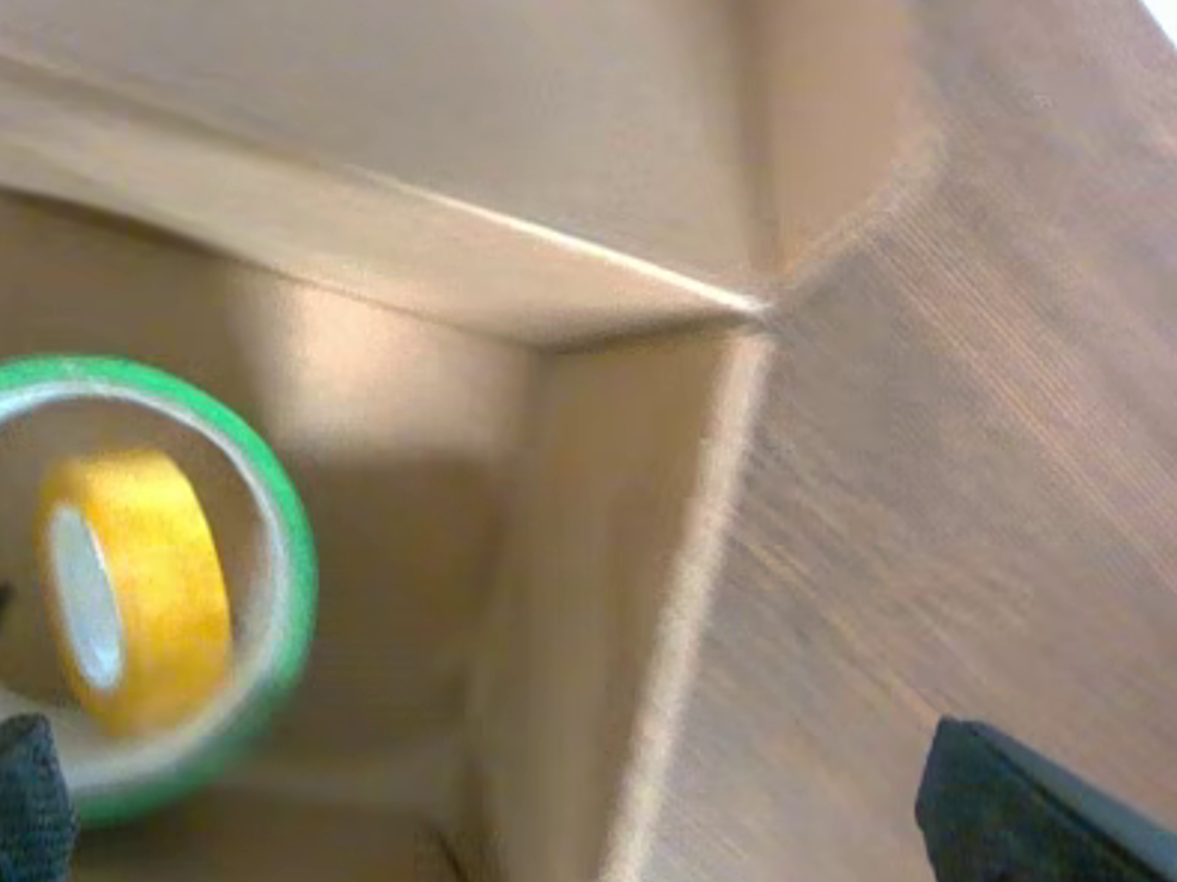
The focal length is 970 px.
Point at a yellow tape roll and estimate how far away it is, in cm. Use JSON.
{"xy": [135, 579], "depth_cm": 20.1}
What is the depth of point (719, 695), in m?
0.285
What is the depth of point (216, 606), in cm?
20.5
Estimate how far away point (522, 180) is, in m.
0.164
